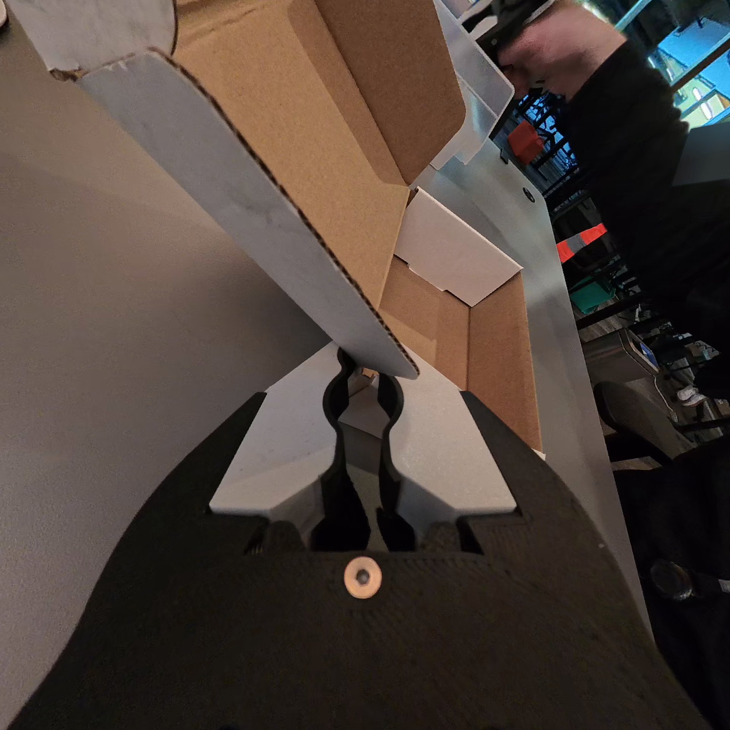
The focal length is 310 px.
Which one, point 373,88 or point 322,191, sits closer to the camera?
point 322,191

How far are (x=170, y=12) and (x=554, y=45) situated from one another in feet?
1.547

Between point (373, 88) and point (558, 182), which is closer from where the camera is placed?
point (373, 88)

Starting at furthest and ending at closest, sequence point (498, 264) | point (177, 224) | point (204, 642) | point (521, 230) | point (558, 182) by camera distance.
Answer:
point (558, 182) > point (521, 230) > point (498, 264) > point (177, 224) > point (204, 642)

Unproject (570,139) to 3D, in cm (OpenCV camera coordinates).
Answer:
(26.0, -28.6, 38.9)

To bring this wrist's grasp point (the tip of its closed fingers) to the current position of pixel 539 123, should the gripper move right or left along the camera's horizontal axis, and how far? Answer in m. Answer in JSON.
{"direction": "right", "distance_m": 2.305}

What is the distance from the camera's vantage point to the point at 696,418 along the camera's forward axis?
10.364 feet

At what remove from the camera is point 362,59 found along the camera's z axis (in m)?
0.157

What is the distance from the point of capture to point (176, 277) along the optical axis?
14.9cm

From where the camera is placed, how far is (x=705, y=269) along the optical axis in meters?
0.353

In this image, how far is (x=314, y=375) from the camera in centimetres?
10.2

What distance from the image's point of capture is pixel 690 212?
33.8 centimetres

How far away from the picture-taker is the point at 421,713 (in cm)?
3.7

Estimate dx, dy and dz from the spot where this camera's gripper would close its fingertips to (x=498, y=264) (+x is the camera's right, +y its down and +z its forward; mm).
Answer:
(103, -62, 86)

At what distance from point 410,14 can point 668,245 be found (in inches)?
16.00

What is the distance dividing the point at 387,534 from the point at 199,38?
0.201m

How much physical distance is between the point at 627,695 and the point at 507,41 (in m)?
0.522

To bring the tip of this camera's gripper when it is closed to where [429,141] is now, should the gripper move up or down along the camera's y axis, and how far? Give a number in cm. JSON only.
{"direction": "up", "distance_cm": 11.7}

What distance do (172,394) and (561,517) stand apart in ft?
0.457

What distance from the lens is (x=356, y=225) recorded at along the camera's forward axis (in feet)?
0.465

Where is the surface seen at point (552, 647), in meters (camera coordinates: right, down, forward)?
(0.026, 0.039, 0.042)

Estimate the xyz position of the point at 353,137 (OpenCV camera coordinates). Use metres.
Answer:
(-0.006, -0.113, 0.153)

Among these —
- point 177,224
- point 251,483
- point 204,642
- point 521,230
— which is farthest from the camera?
point 521,230

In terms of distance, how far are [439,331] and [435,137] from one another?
12.6 cm

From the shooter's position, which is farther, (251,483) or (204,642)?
(251,483)

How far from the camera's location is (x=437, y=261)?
0.806 feet

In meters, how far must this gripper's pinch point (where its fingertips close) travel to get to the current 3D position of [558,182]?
4.674
